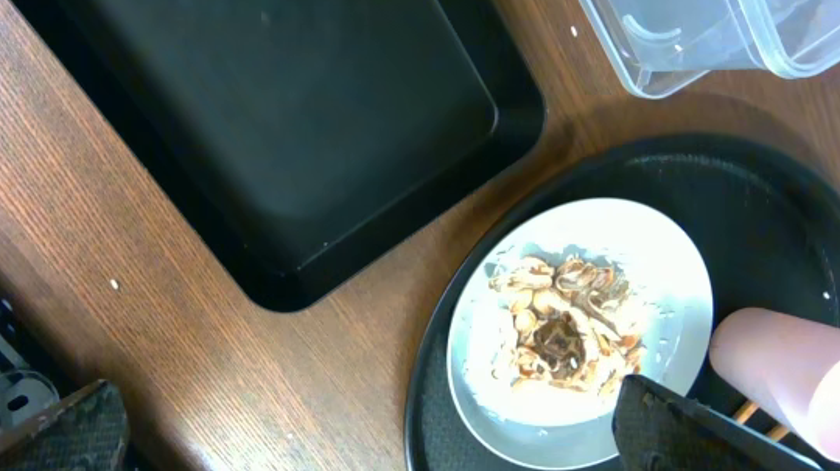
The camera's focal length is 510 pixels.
tool tip to the black tray located at x=772, y=227 along axis:
10 inches.
the black tray located at x=772, y=227 horizontal side vs hand:
Right.
the pink cup L/R of the fingertips:
Right.
gripper approach distance the pink cup:
7 inches.
